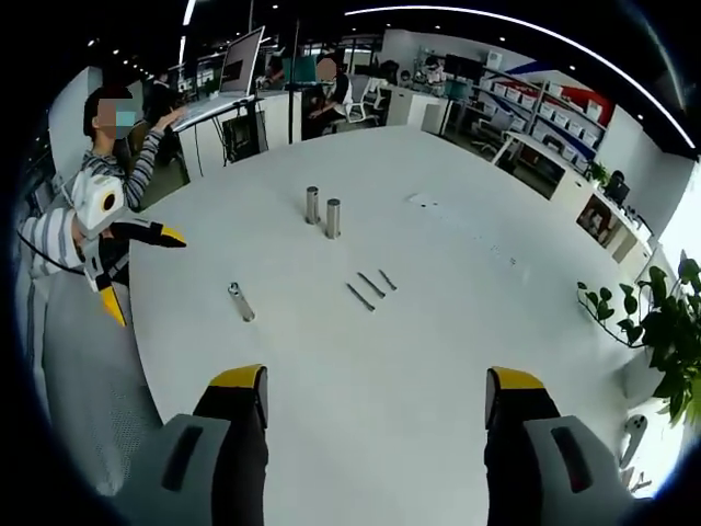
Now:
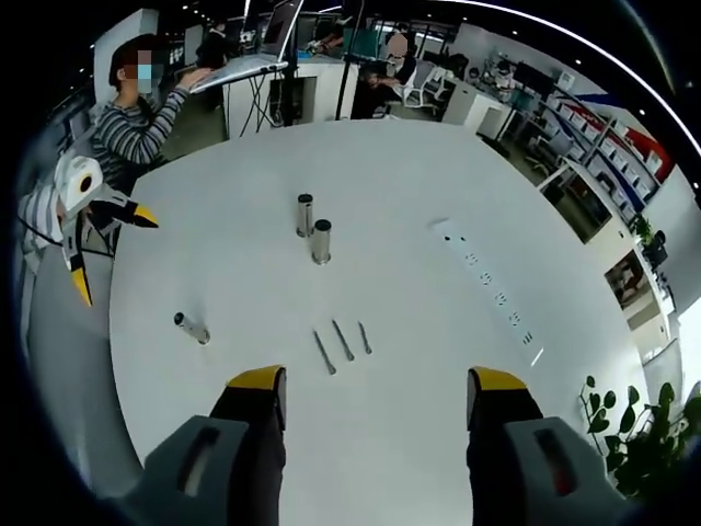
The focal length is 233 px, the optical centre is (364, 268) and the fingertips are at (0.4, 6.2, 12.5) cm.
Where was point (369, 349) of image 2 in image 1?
[394, 287]
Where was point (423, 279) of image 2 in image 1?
[416, 235]
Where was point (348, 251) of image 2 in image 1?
[354, 228]
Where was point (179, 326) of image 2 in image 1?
[233, 295]
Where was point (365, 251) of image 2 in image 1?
[365, 225]
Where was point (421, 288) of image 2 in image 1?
[417, 241]
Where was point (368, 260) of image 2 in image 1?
[370, 230]
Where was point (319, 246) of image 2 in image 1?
[332, 223]
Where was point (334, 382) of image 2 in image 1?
[373, 317]
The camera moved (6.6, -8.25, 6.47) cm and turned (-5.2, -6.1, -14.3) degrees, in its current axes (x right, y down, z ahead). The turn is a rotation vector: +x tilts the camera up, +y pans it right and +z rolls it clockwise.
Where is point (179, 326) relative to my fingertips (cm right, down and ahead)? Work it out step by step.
Match in image 1: (233, 295)
Lens distortion: too large to triangulate
Depth ≈ 16.9 cm
Right of the camera ≈ -18.3 cm
Down from the camera ≈ 5.7 cm
Offset = (right, down, depth) - fingertips = (-18.3, 5.7, 16.9) - (0.4, 6.2, 12.5) = (-18.7, -0.5, 4.4) cm
If I closed now, would that point be between the fingertips? no
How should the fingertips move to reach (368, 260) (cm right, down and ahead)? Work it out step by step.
Match in image 1: (370, 230)
Lens distortion: small
Corrected for the turn = (370, 230) rotated by (5.2, 6.1, 14.3) degrees = (407, 213)
Parallax in y = 213 - 260 = -47 px
Pixels from centre = 213 - 268 = -55 px
Depth = (focal length × move down - pixels from centre × move ahead) / parallax = (233 × (-8.25) - (-55) × 6.47) / (-47) = (-1922.25 - (-355.85)) / (-47) = -1566.4 / (-47) = 33.3 cm
Right of the camera = (x - centre x) × depth / focal length = (368 - 364) × 33.3 / 233 = 0.6 cm
Down from the camera = (y - centre y) × depth / focal length = (260 - 268) × 33.3 / 233 = -1.1 cm
Offset = (right, down, depth) - fingertips = (0.6, -1.1, 33.3) - (0.4, 6.2, 12.5) = (0.2, -7.3, 20.8) cm
If I closed now, would that point be between the fingertips? no
